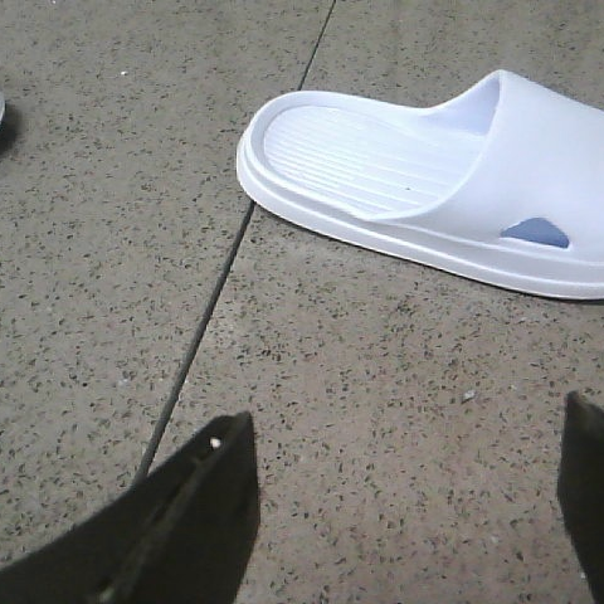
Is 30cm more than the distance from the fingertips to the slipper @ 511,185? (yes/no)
yes
